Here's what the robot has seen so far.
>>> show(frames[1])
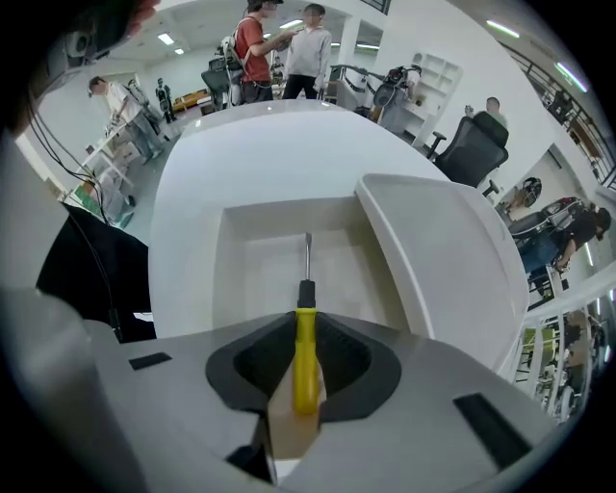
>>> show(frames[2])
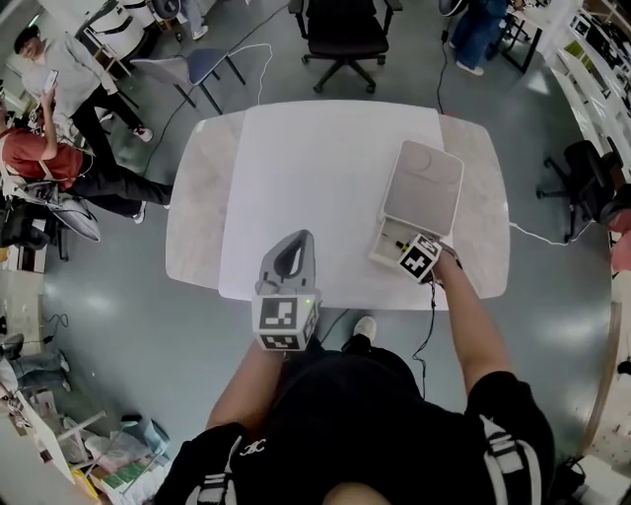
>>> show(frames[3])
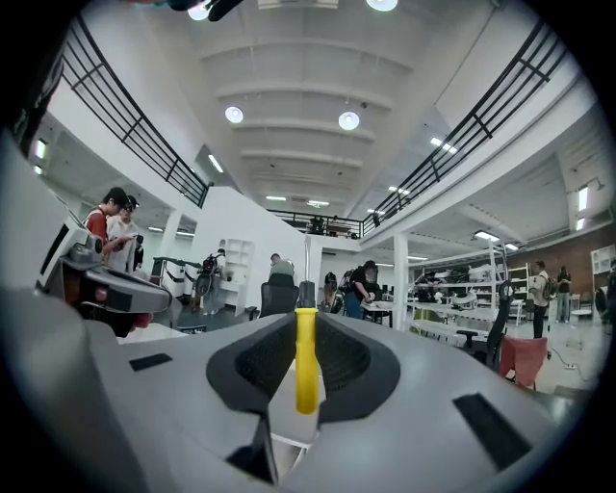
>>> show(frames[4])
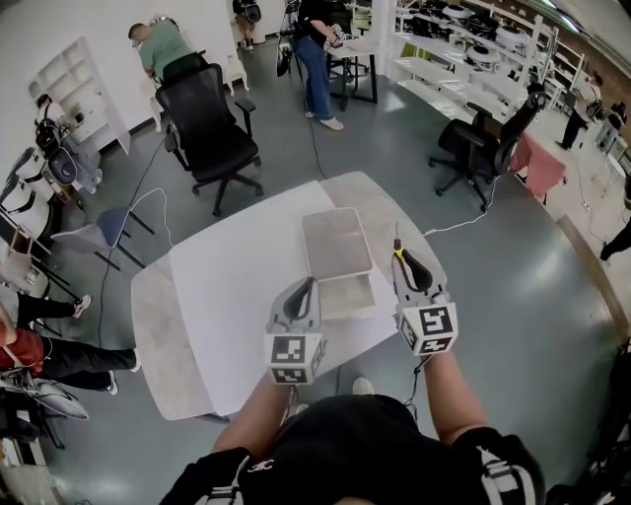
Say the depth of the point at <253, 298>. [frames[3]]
358.3 cm from the camera.
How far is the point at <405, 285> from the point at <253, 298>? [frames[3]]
About 372.5 cm.
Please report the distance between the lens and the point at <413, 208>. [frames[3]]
I'd say 254.1 cm.
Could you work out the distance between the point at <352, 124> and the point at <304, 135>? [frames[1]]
approx 21.5 cm
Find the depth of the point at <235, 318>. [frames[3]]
Somewhere near 287.6 cm.
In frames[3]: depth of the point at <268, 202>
914.8 cm or so.
